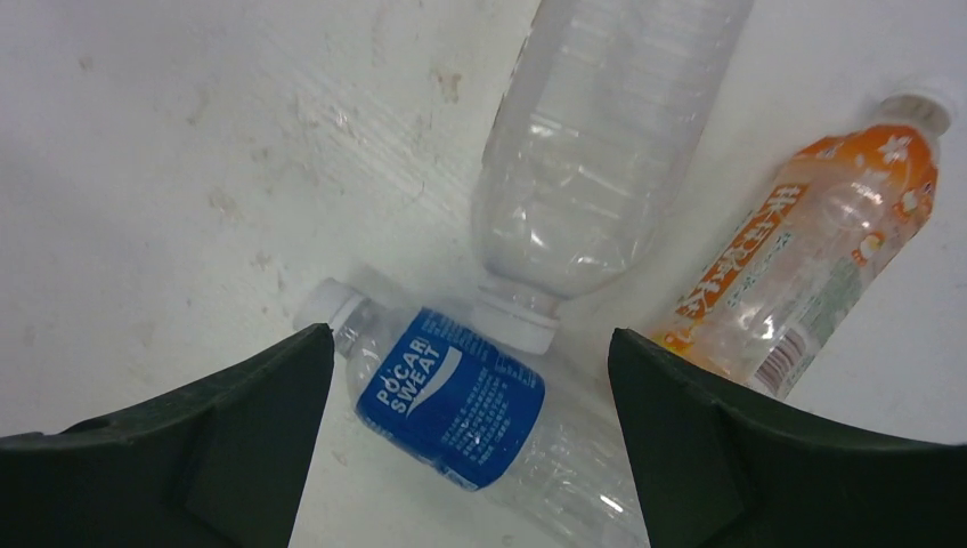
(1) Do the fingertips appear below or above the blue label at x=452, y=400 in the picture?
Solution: Above.
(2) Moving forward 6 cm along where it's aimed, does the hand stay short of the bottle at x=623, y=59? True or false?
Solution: True.
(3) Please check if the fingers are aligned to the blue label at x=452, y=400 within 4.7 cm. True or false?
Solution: False.
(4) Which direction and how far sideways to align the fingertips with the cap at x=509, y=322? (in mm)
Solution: Right 16 mm.
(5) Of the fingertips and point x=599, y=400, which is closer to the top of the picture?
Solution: The fingertips.
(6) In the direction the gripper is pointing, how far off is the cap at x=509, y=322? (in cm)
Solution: About 4.0 cm.
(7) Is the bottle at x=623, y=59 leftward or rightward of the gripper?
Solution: Right.
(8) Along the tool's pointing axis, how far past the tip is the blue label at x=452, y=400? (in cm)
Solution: About 1.0 cm.
